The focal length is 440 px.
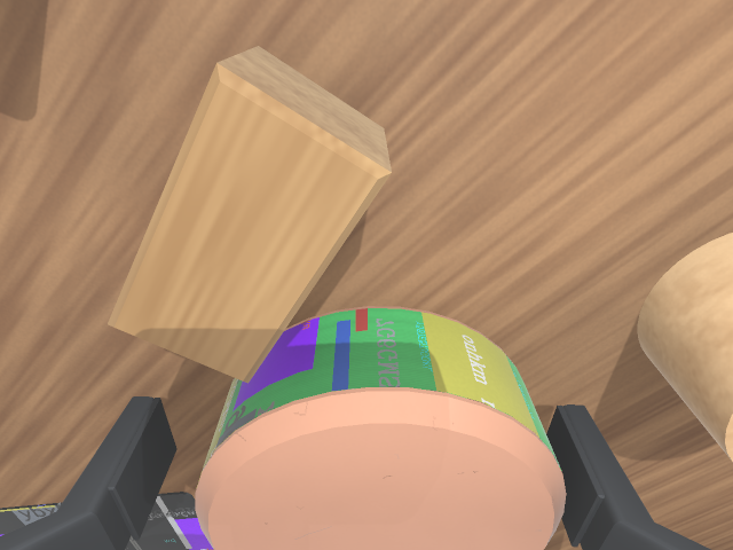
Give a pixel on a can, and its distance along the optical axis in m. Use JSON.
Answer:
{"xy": [380, 442], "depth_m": 0.083}

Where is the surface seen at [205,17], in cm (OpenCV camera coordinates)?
(-2.8, -4.5, 7.8)

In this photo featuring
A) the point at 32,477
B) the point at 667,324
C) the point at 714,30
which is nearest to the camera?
the point at 714,30

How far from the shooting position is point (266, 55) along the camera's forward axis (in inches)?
2.99

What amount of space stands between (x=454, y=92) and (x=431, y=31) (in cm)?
1.1

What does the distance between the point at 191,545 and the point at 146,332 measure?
0.424ft

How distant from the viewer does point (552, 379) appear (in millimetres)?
124

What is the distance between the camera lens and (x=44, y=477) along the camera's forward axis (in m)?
0.144

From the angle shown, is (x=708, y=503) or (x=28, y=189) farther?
(x=708, y=503)

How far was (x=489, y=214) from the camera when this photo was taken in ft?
0.320

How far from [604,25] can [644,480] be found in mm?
141

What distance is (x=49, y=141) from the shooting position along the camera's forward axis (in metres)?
0.088

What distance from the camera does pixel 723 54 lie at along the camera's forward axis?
0.081 metres

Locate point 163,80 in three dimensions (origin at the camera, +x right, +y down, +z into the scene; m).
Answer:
(-0.038, -0.036, 0.083)

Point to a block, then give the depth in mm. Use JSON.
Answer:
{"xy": [250, 214], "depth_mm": 65}

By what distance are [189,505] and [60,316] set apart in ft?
0.266

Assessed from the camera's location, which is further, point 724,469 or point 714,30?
point 724,469

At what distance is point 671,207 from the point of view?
9.7cm

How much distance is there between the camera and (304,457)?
0.281ft
